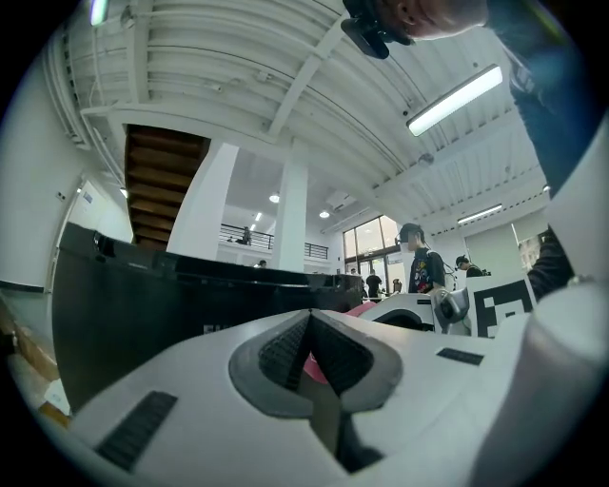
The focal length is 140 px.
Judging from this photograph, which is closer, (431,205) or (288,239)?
(288,239)

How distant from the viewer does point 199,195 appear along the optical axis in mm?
1153

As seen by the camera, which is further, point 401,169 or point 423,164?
point 401,169

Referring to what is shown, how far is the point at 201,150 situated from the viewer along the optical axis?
144.5cm

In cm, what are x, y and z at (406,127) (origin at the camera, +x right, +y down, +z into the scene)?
(122.2, -137.2, 128.9)

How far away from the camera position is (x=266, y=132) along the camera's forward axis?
1.391 metres

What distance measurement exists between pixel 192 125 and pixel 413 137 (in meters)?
2.659

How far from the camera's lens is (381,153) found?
5.715 ft

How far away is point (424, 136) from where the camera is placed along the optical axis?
1319 mm

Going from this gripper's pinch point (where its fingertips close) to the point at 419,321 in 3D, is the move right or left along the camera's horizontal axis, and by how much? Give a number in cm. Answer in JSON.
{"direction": "right", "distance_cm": 11.2}

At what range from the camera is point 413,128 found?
1005mm

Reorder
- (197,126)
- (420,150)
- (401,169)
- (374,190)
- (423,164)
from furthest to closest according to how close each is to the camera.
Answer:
1. (374,190)
2. (401,169)
3. (420,150)
4. (423,164)
5. (197,126)

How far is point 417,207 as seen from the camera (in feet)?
9.421

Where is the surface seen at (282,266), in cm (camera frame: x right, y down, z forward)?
(-19.7, 21.6, 109.8)

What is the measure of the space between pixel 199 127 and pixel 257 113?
678mm

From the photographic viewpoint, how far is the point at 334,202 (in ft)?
21.138

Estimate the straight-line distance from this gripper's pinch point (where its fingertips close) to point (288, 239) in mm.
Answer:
1101

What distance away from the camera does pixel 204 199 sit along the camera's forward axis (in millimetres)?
1373

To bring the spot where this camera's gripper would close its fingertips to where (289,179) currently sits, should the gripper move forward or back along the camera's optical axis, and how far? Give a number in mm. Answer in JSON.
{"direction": "forward", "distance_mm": 1287}

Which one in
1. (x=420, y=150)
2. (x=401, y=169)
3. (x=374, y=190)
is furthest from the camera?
(x=374, y=190)

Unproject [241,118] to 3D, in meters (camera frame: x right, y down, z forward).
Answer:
(-0.750, -1.371, 1.258)

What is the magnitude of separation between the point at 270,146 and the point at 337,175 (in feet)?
3.207

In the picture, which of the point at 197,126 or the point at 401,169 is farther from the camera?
the point at 401,169

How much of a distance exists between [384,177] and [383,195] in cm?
31.7

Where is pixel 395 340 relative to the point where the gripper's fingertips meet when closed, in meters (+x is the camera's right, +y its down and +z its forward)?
(0.039, 0.000, -0.050)

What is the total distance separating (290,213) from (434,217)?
378.1 centimetres

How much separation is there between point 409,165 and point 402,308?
101.71 inches
